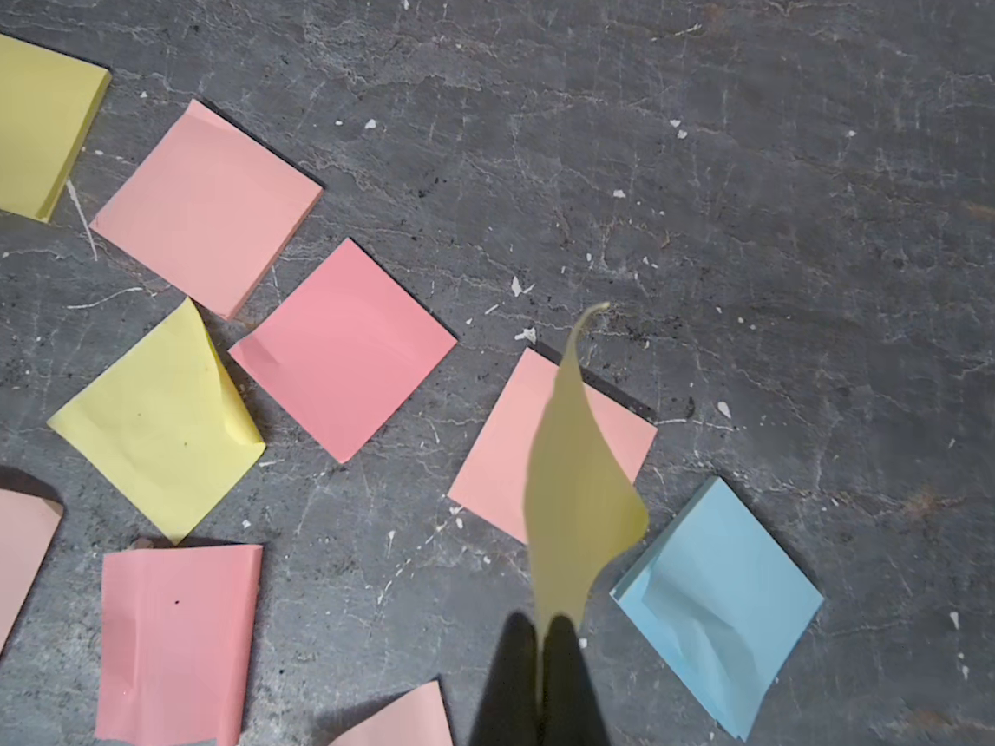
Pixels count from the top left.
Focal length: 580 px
Determine the physical width of the pink page @ (177,616). (Unit: centimeters) Answer in JSON.
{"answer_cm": 6.2}
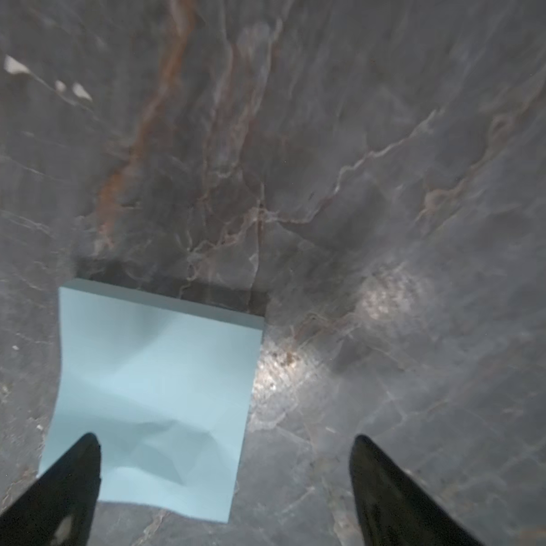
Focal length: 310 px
Determine the physical width of the blue page. (Unit: centimeters) Answer in JSON.
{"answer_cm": 8.1}
